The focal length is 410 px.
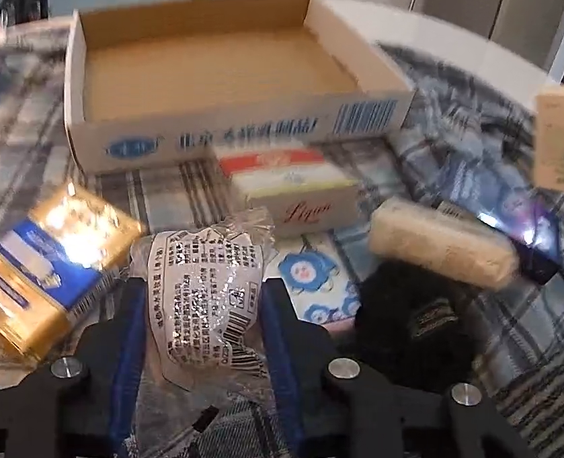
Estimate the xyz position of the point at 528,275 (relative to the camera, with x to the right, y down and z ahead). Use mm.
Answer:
(159, 33, 229)

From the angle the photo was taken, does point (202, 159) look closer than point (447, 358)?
No

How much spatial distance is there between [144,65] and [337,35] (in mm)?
176

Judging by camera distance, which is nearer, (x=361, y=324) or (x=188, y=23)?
(x=361, y=324)

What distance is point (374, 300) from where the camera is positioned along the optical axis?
0.162 meters

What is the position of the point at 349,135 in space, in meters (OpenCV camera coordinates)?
(0.049, -0.065, 0.288)

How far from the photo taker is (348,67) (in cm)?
34.3

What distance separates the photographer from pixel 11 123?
0.837 ft

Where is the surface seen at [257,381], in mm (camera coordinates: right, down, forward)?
(-5, 40, 104)

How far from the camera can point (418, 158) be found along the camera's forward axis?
278mm

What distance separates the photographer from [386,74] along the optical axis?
29.5cm

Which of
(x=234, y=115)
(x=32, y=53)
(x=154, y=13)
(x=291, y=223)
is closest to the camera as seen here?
(x=291, y=223)

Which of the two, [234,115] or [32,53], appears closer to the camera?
[234,115]

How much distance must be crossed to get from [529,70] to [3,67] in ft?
2.191

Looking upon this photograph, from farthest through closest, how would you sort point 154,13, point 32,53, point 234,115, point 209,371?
point 154,13, point 32,53, point 234,115, point 209,371

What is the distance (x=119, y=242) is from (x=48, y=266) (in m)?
0.036

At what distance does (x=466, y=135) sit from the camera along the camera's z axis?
30.8cm

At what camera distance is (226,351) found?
0.322 feet

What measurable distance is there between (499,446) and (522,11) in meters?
1.914

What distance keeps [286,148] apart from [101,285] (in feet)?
0.416

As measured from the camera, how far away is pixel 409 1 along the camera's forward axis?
170.4 centimetres

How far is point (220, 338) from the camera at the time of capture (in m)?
0.098

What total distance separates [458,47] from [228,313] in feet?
1.797
